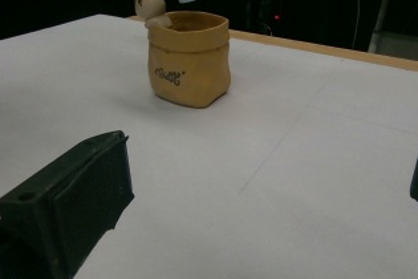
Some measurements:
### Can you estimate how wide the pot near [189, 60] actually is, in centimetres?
7.5

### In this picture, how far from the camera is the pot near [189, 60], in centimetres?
25.9

